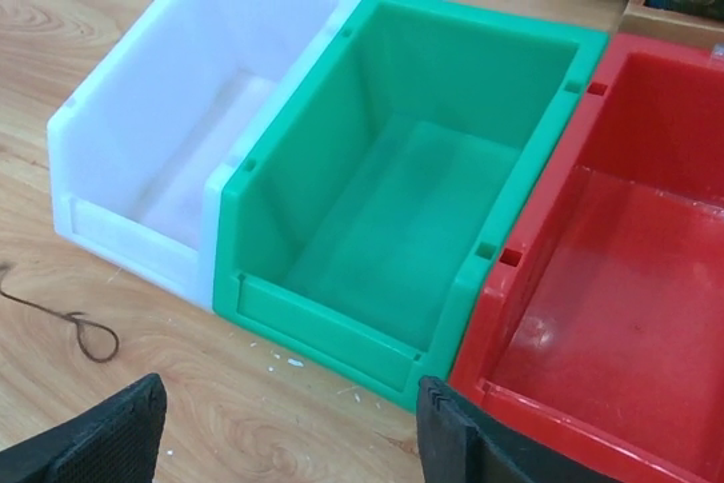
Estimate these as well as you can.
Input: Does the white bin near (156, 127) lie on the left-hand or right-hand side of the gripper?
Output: left
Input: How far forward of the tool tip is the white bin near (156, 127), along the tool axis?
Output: ~23.9 centimetres
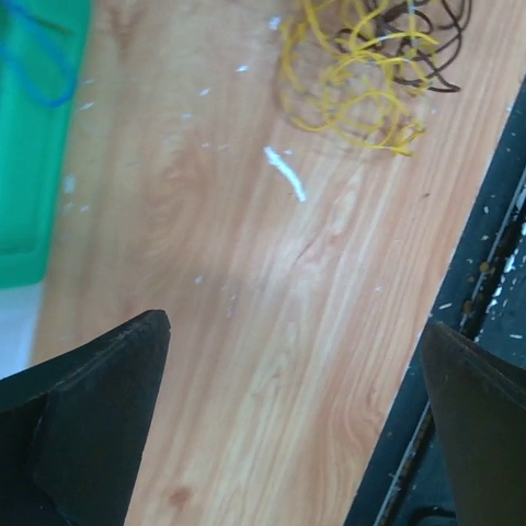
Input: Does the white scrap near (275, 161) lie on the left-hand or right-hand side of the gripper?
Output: left
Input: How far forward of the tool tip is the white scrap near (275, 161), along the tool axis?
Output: ~11.7 centimetres
